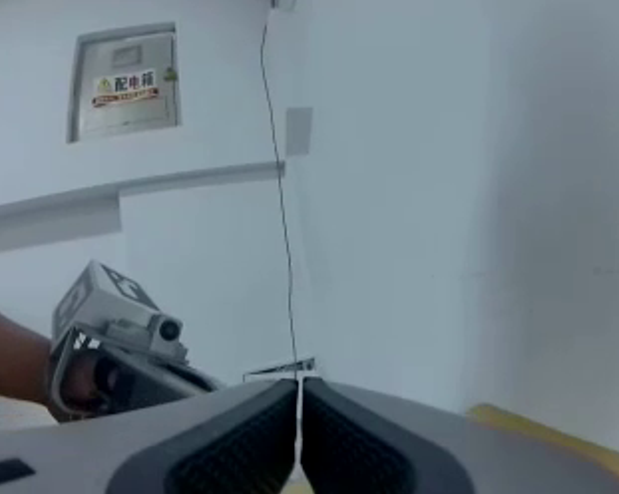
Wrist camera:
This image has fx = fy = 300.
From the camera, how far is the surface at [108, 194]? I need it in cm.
108.6 centimeters
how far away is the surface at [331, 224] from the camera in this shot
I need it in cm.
105.1 centimeters
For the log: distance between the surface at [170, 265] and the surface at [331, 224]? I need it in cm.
63.1 centimeters
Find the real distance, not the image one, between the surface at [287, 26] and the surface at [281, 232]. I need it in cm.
88.8 centimeters
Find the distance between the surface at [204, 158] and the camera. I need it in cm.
109.7 centimeters
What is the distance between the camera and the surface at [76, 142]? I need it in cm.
98.1 centimeters
